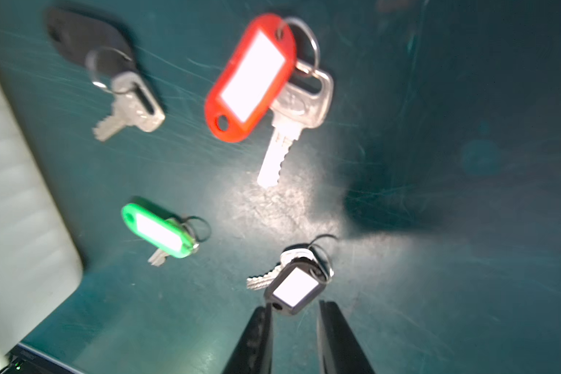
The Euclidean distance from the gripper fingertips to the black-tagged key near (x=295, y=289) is 3.8 cm.
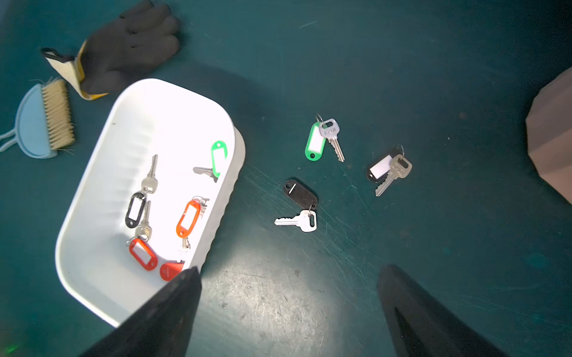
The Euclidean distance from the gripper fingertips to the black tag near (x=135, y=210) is 28.8 cm.
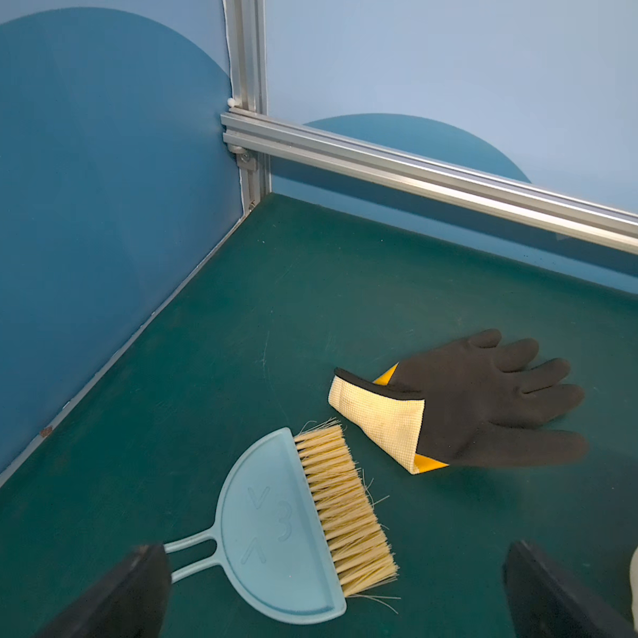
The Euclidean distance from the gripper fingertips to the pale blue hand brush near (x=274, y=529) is 15.0 cm.
